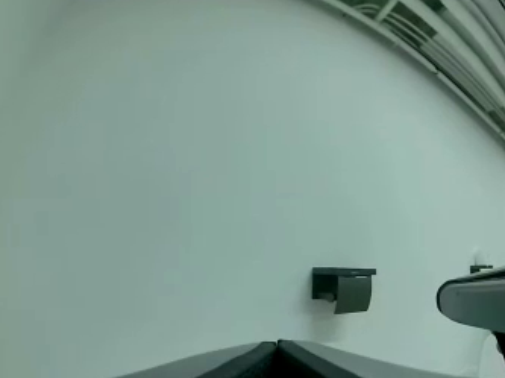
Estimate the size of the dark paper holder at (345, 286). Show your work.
True span ≈ 18.3 cm
Edge pixels: (313, 290), (370, 290)
Apparent span = 370 − 313 = 57 px
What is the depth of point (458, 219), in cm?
123.4
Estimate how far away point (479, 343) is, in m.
1.180
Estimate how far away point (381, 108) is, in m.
1.088
